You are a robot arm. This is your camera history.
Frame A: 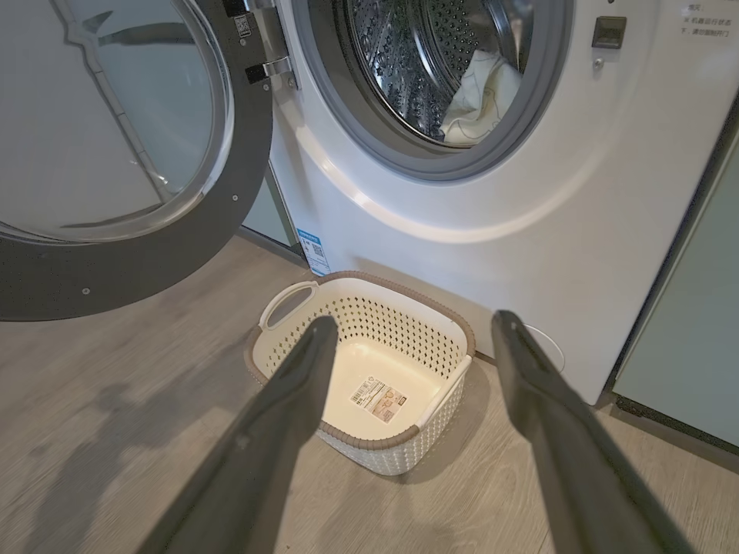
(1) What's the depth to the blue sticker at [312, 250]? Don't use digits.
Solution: seventy-eight centimetres
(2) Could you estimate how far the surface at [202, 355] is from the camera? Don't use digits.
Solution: seventy-seven centimetres
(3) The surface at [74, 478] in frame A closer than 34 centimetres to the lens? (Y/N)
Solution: N
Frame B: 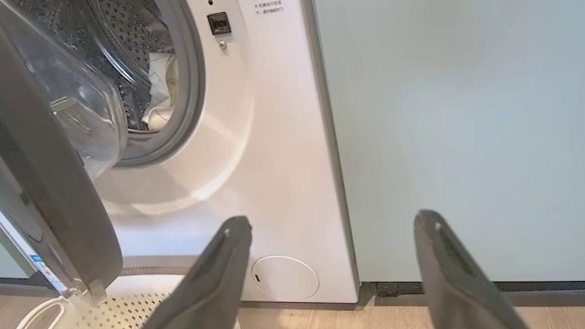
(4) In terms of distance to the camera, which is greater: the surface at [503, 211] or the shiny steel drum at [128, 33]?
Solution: the shiny steel drum at [128, 33]
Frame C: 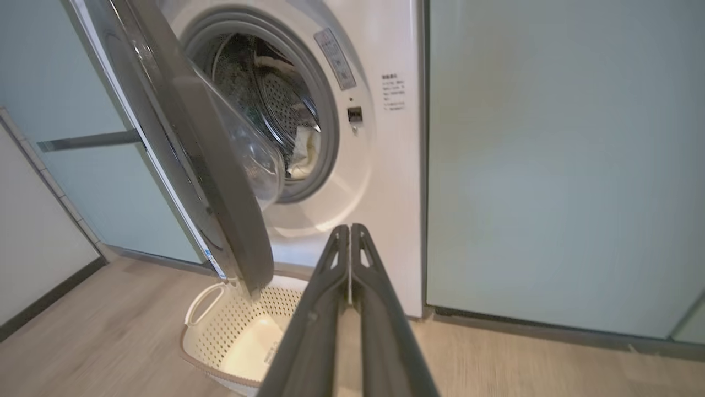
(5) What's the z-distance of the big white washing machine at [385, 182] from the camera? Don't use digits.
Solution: forty-four centimetres
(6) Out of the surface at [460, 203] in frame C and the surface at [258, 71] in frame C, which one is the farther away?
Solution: the surface at [258, 71] in frame C
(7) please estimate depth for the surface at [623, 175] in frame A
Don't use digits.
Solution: thirty centimetres
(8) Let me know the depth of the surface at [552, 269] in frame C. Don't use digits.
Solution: forty-three centimetres
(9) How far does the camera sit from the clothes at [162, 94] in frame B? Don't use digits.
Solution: sixty-six centimetres
